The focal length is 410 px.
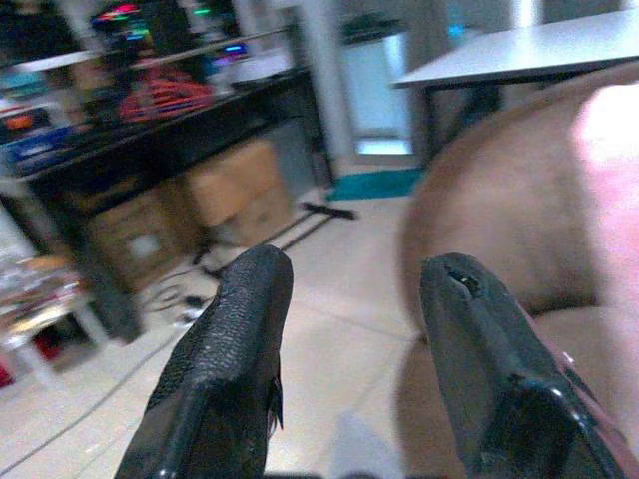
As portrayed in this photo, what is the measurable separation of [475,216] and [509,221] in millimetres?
62

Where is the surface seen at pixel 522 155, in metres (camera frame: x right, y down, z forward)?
(0.322, -0.135, 0.673)

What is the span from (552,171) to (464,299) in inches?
27.39

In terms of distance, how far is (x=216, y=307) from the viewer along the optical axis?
2.80 inches

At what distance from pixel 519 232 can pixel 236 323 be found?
2.266 feet

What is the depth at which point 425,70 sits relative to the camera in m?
1.086

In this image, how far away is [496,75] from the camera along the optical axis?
89.2cm

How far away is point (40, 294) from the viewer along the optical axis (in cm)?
132.9

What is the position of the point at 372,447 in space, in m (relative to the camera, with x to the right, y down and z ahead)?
(0.067, 0.306, 0.592)

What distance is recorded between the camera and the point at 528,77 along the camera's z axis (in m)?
0.864

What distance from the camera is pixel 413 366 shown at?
0.696m

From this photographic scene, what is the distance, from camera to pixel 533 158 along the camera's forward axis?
2.202 ft

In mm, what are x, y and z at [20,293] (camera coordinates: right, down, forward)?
(-976, 181, 1292)

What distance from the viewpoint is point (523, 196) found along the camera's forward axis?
66.7cm

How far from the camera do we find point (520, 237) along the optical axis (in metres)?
0.672
